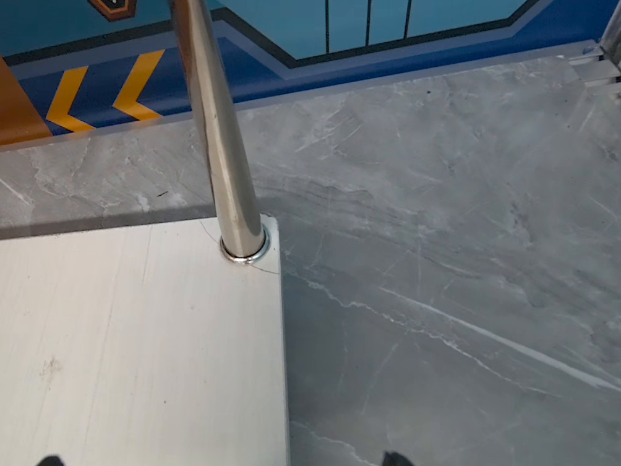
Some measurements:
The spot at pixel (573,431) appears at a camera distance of 25.6 cm.
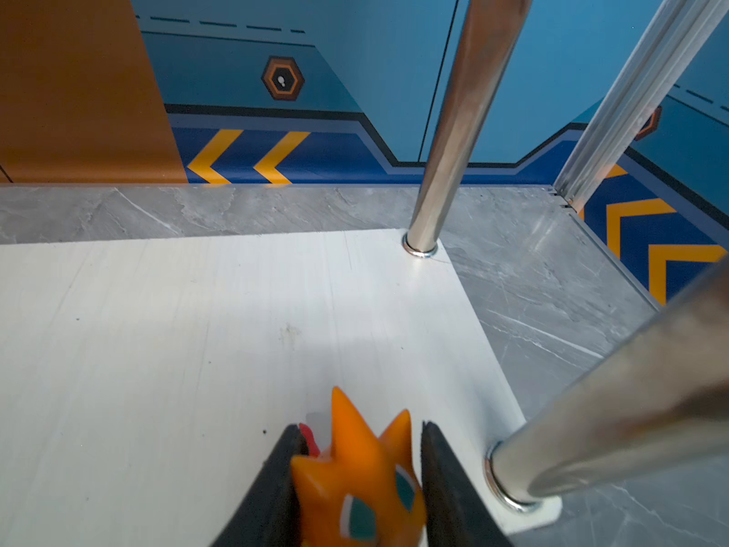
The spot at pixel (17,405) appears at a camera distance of 15.2 cm.
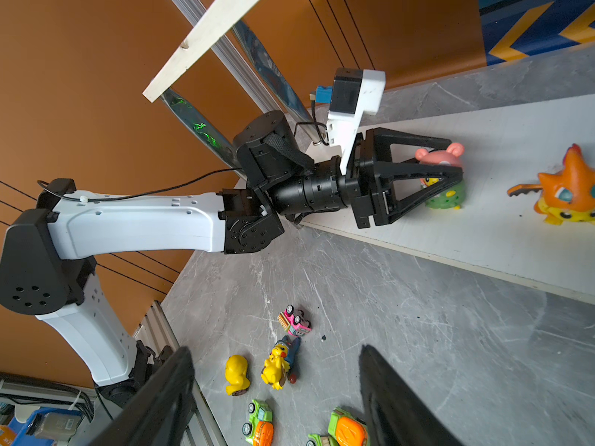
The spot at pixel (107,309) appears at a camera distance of 34.5 cm.
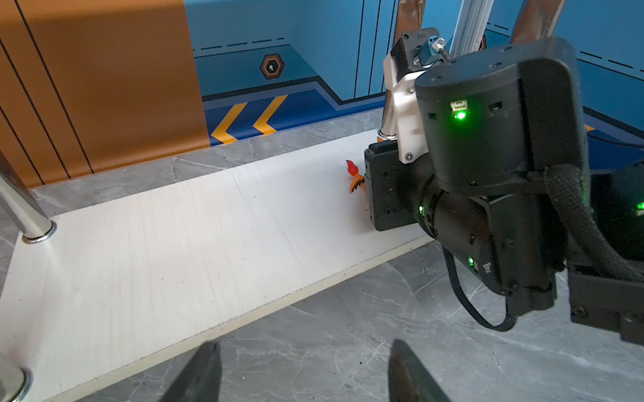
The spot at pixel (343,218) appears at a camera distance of 37.0 cm.
